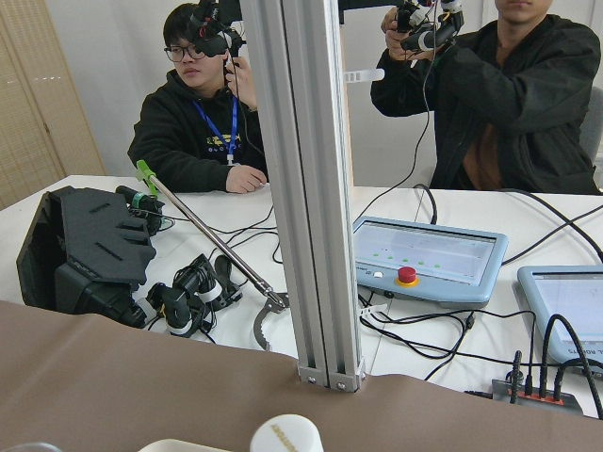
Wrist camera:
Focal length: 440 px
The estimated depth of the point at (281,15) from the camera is 29.3 cm.
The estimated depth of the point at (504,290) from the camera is 71.9 cm.
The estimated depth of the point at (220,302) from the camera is 69.3 cm.
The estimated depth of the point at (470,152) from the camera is 131.9 cm.
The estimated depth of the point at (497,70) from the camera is 111.8 cm.
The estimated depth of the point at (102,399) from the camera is 48.5 cm.
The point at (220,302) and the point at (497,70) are 92.2 cm apart.
